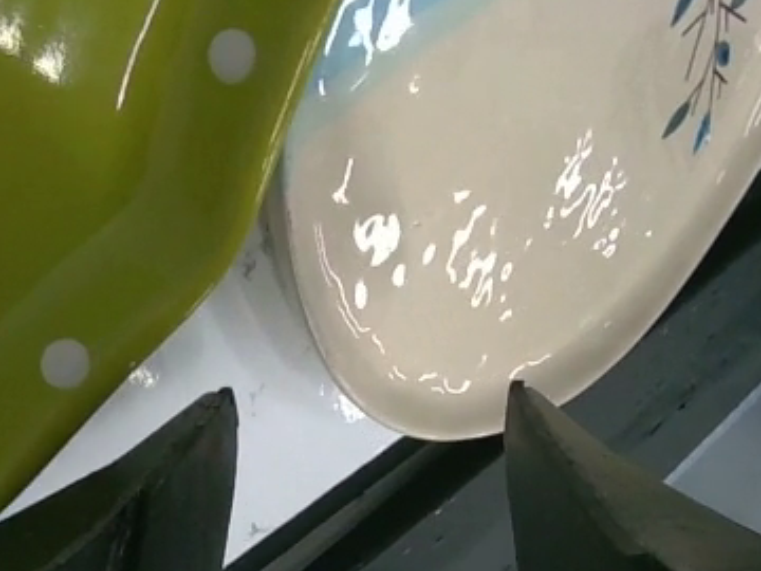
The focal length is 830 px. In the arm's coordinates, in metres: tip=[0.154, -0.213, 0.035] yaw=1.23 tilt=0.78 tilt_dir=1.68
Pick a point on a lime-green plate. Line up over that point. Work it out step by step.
Lime-green plate: at (5, 49)
Where the gripper would land: (263, 334)
Offset right in the picture ≈ -0.041 m
Offset up in the picture ≈ 0.068 m
Picture right, in the arm's axes = (cos(yaw), sin(yaw)) = (cos(1.23), sin(1.23)) = (0.334, 0.942)
Picture up, in the arm's axes = (-sin(yaw), cos(yaw)) = (-0.942, 0.334)
Move = offset right × picture right + offset up × picture up = -0.041 × (0.334, 0.942) + 0.068 × (-0.942, 0.334) = (-0.078, -0.016) m
Goal = tip + move = (0.154, -0.213) + (-0.078, -0.016) = (0.076, -0.229) m
Distance to move = √((-0.078)² + (-0.016)²) = 0.080 m
Already lined up (within 0.02 m)? 0.080 ≥ 0.02, so no
